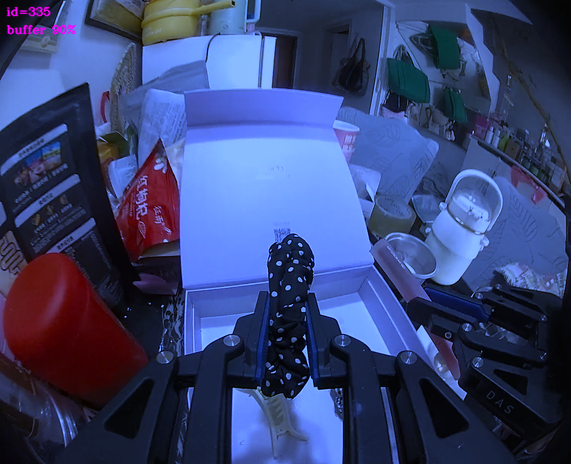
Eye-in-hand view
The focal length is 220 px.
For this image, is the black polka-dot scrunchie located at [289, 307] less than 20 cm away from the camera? Yes.
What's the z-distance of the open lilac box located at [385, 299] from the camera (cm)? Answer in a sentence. Along the camera's viewing axis, the open lilac box located at [385, 299] is 23.2 cm out.
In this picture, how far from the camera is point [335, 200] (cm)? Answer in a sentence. The depth at point [335, 200] is 26.5 cm.
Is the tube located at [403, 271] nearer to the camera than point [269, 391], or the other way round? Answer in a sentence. Between point [269, 391] and the tube located at [403, 271], the one closer to the camera is point [269, 391].
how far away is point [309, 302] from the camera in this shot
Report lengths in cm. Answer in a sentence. Relative to the camera, point [309, 302] sits at a depth of 10.6 cm.
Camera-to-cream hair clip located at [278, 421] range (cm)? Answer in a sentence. From the look of it, the cream hair clip located at [278, 421] is 14.3 cm from the camera.
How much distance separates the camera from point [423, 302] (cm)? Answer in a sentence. From where the picture was taken, point [423, 302] is about 11.8 cm away.
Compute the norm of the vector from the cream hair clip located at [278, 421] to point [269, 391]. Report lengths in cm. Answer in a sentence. The distance from the cream hair clip located at [278, 421] to point [269, 391] is 9.6 cm.
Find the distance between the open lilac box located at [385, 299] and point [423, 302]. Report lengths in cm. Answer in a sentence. The actual distance between the open lilac box located at [385, 299] and point [423, 302] is close to 12.1 cm.
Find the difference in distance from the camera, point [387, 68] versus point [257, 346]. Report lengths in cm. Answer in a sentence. Measured from the camera, point [387, 68] sits behind point [257, 346] by 112.9 cm.
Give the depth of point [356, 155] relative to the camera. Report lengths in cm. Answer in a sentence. Relative to the camera, point [356, 155] sits at a depth of 67.2 cm.
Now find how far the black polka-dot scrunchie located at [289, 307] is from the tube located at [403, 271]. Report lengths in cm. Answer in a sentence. The tube located at [403, 271] and the black polka-dot scrunchie located at [289, 307] sit about 8.6 cm from each other.
